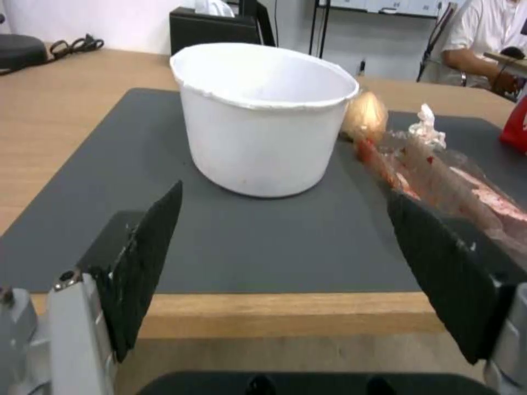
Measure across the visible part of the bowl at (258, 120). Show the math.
True size ≈ 18.1 cm
Edge pixels: (182, 108), (337, 133)
Size in the image = √((337 − 182)² + (133 − 108)²) = 157 px
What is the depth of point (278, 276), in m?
0.239
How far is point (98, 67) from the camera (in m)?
0.605
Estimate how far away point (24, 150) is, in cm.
33.9
